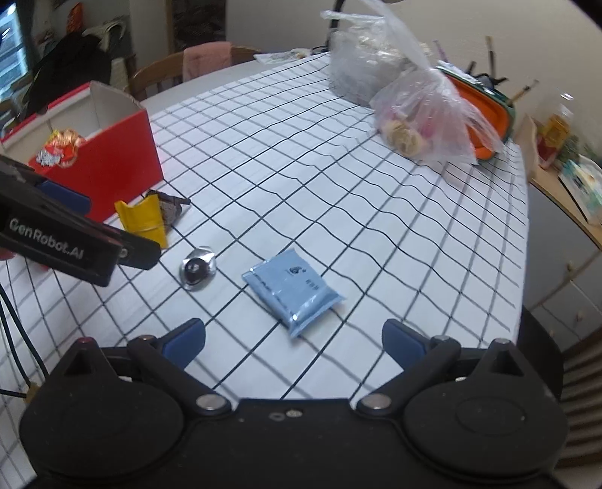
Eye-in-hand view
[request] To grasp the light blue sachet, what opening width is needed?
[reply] about 56 mm
